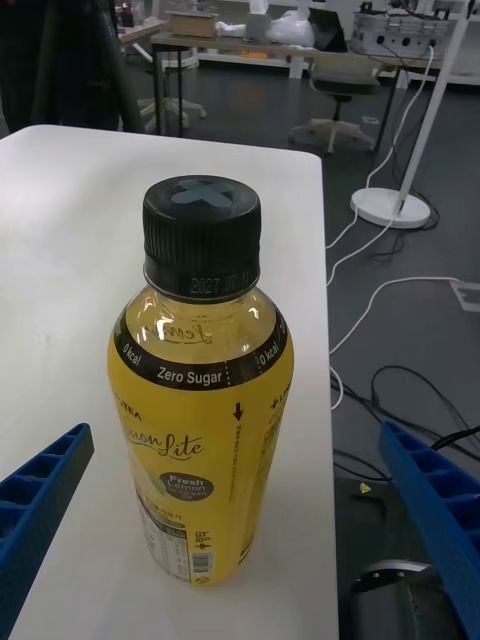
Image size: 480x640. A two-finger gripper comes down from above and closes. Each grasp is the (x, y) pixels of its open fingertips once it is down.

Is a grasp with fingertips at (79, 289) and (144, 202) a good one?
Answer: No

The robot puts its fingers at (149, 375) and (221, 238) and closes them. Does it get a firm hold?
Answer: Yes

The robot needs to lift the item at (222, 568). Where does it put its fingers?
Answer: [[93, 273], [311, 346]]

